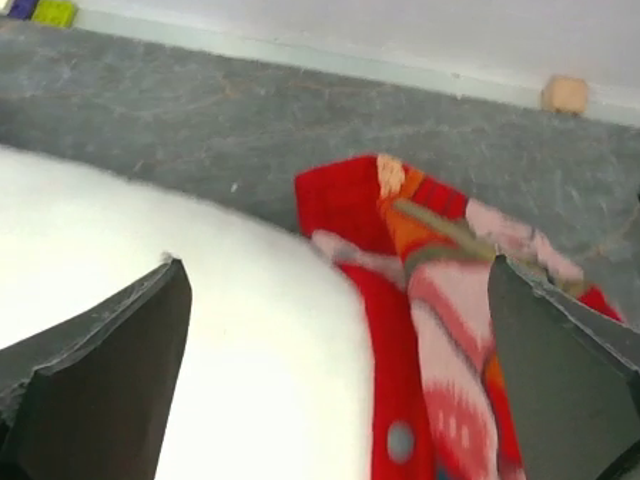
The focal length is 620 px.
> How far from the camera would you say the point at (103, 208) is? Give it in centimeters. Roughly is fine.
36cm
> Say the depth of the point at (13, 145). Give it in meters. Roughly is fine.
0.53m
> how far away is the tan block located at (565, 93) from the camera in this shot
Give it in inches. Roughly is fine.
21in
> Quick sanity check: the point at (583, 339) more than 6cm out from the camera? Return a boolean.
true
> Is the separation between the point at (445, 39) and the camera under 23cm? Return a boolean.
false
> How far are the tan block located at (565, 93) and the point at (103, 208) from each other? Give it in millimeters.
398mm
